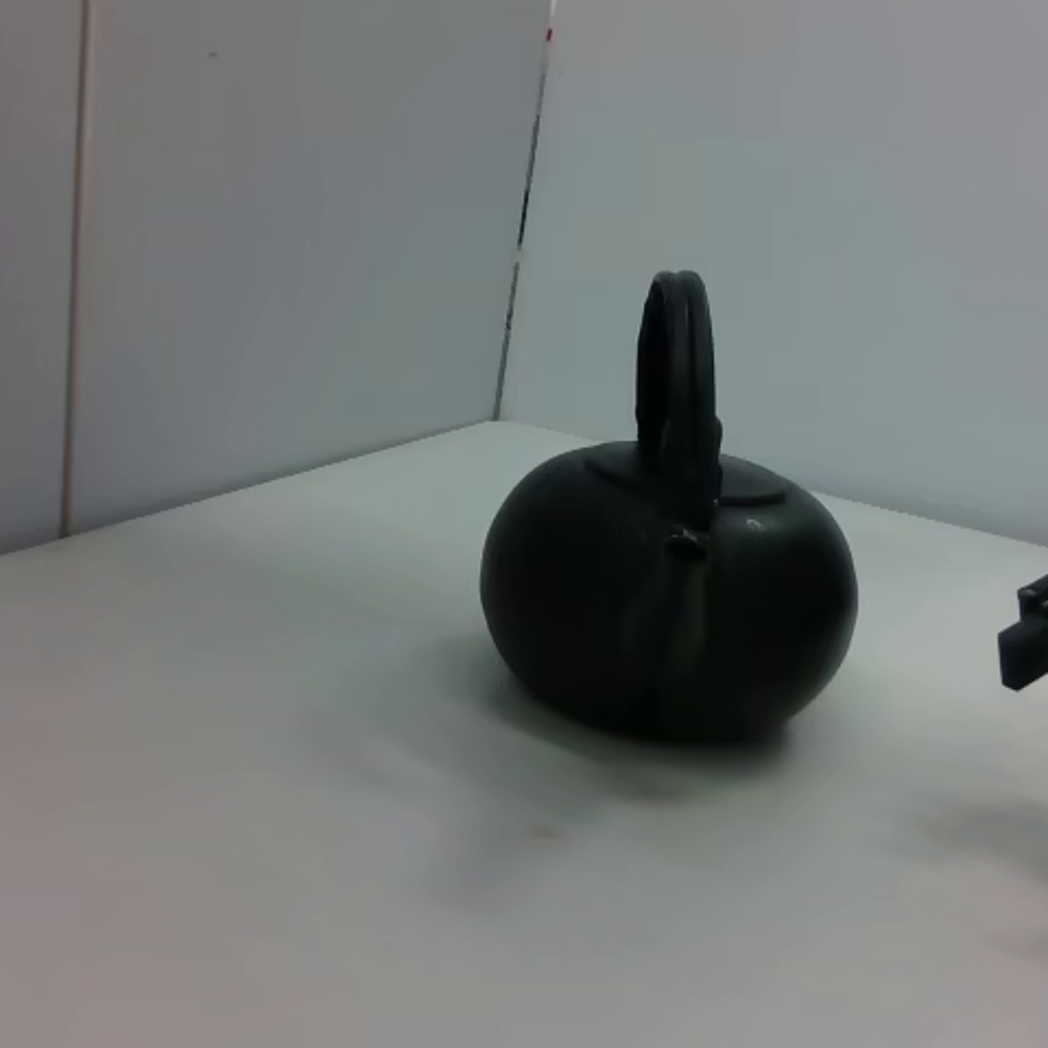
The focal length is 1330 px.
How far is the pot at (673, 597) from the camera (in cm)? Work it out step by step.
Physical size: about 11.7 cm
Edge pixels: (565, 453), (848, 643)
Apparent size = sqrt((848 - 565)^2 + (643 - 453)^2) = 341 px
Distance = focal length * physical size / apparent size = 1330 * 11.7 / 341 = 45.6 cm
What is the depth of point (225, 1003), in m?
0.300
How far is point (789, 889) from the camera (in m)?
0.378
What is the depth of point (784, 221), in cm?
82.6
